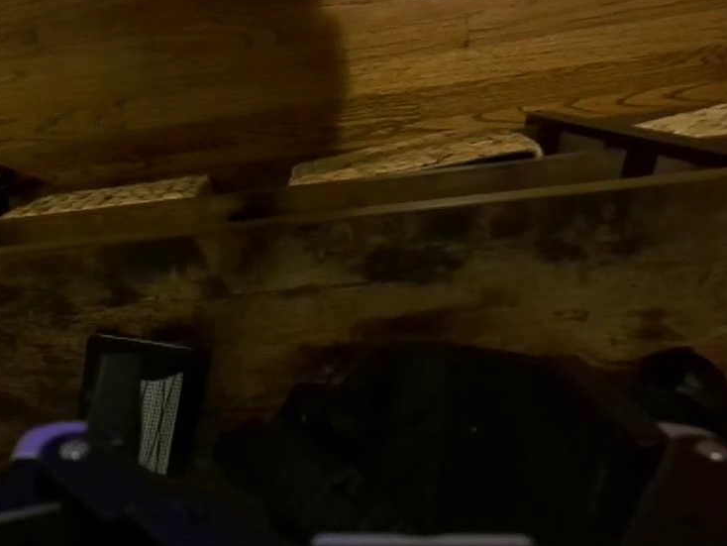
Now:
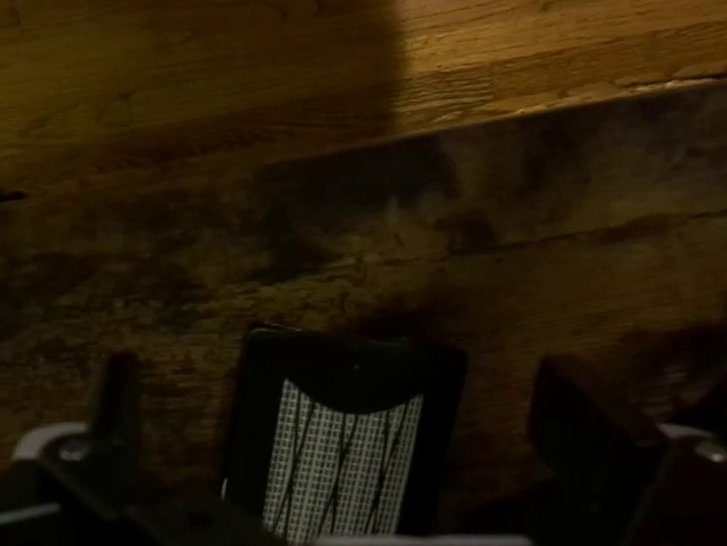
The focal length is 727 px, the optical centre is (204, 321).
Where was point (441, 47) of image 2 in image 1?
[377, 74]
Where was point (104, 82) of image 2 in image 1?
[103, 91]
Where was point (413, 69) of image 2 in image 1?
[354, 91]
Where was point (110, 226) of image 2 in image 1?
[26, 271]
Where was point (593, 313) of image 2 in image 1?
[282, 333]
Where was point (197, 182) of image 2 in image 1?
[71, 252]
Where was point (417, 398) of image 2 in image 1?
[180, 374]
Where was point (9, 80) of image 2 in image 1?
[27, 86]
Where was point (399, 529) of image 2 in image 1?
[173, 442]
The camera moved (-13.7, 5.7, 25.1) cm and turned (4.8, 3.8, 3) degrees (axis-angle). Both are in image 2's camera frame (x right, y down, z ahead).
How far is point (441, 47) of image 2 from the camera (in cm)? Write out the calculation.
In image 1: (377, 74)
Lens distortion: small
With the camera's turn undone = (377, 74) rotated by (-4.8, -3.8, -3) degrees = (312, 136)
Parallax in x = 312 - 441 = -129 px
Pixels from centre = 312 - 204 = 108 px
Depth = (focal length × move right - pixels from centre × move ahead) / parallax = (727 × (-13.7) - 108 × 25.1) / (-129) = (-9959.9 - 2710.8) / (-129) = -12670.7 / (-129) = 98.2 cm
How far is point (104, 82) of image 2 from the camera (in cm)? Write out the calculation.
In image 1: (103, 91)
Lens distortion: small
With the camera's turn undone = (103, 91) rotated by (-4.8, -3.8, -3) degrees = (46, 161)
Parallax in y = 161 - 82 = 79 px
Pixels from centre = 161 - 321 = -160 px
Depth = (focal length × move down - pixels from centre × move ahead) / parallax = (727 × 5.7 - (-160) × 25.1) / 79 = (4143.9 - (-4016)) / 79 = 8159.9 / 79 = 103.3 cm
